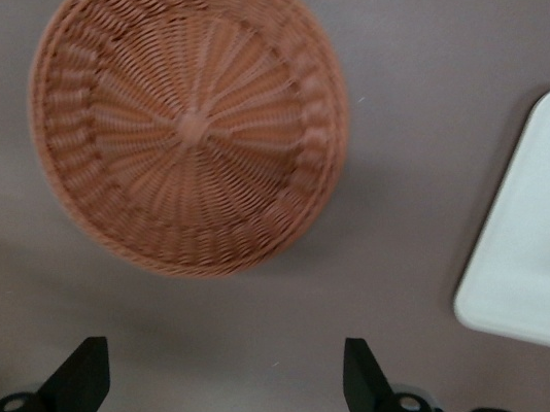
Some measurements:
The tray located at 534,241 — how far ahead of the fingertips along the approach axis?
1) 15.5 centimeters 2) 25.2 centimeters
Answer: 2)
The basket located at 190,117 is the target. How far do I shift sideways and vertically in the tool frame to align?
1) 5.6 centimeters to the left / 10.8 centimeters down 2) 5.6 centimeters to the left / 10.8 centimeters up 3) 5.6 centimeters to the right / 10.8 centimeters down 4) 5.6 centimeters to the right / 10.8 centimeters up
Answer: 2)
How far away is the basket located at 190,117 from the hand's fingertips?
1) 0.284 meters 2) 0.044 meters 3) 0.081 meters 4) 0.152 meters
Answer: 1)
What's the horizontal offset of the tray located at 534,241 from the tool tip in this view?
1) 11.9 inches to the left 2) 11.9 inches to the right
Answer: 2)
